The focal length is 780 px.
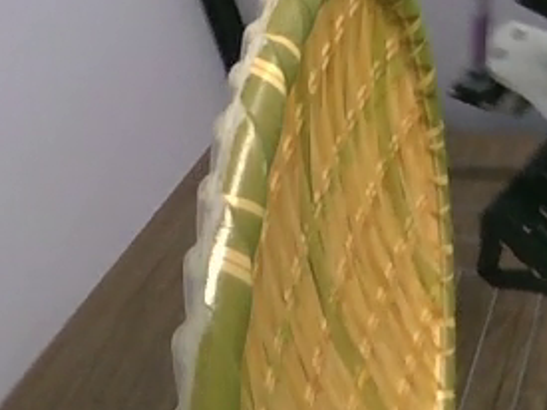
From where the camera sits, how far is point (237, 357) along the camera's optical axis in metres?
0.081

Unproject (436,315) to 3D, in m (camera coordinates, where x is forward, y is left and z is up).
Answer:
(0.197, -0.039, -0.027)

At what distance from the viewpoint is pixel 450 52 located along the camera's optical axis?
809 millimetres

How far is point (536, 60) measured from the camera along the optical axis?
41.3 centimetres

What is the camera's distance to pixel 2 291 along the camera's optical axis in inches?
26.27

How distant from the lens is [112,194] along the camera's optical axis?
775mm

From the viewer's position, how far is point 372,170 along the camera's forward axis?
0.549ft

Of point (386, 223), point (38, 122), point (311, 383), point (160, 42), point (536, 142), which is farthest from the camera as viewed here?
point (160, 42)

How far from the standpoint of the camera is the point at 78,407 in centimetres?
64.6

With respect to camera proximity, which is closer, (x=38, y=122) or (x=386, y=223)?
(x=386, y=223)

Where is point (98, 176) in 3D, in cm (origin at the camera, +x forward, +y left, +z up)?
(75.6, 17.3, 2.8)

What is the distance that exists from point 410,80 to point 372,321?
5.4cm

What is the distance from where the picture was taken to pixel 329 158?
0.147 meters

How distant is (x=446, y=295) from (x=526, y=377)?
1.264ft

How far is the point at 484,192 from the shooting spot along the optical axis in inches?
28.06

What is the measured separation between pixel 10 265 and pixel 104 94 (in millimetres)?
192

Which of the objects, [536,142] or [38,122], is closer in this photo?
[38,122]

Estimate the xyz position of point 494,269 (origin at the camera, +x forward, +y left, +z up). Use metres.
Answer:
(0.462, -0.125, -0.037)

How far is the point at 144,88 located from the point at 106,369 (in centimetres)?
29.3

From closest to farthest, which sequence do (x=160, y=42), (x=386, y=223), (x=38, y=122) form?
(x=386, y=223)
(x=38, y=122)
(x=160, y=42)

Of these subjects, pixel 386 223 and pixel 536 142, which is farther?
pixel 536 142

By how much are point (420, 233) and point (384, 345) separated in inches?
1.19
